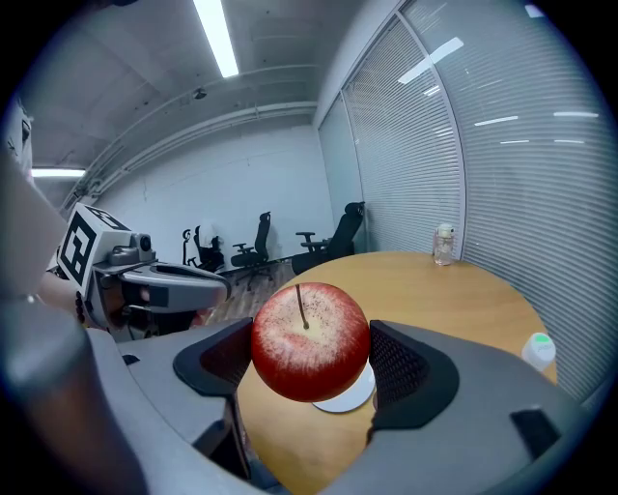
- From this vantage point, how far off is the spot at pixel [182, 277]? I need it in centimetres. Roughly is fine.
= 11
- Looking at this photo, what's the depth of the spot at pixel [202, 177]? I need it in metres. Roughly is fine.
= 2.24
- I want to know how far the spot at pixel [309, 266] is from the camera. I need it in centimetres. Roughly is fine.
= 153
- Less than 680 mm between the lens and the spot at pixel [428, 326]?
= yes
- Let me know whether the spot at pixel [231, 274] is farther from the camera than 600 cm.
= no
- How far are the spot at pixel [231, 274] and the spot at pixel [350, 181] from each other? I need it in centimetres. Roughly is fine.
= 270
